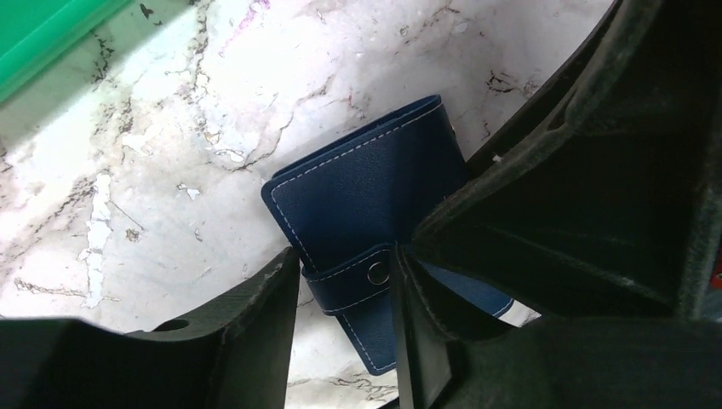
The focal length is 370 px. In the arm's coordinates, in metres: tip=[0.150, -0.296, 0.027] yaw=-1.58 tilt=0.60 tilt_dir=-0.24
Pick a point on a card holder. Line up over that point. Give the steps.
Card holder: pixel (349, 199)
Where the gripper would land: (346, 255)
Offset right in the image ~ 0.001 m
Offset up in the image ~ 0.024 m
Image right, in the arm's axes = (cos(yaw), sin(yaw)) = (cos(-1.58), sin(-1.58)) = (-0.009, -1.000)
Image up, in the arm's axes = (-sin(yaw), cos(yaw)) = (1.000, -0.009)
Move = offset right * image right + offset up * image up = 0.001 * (-0.009, -1.000) + 0.024 * (1.000, -0.009) = (0.024, -0.001) m
New position = tip + move = (0.150, -0.296) + (0.024, -0.001) = (0.174, -0.297) m
Length of the move = sqrt(0.024**2 + (-0.001)**2) = 0.024 m
Lined up before moving (within 0.02 m)? 0.024 >= 0.02, so no
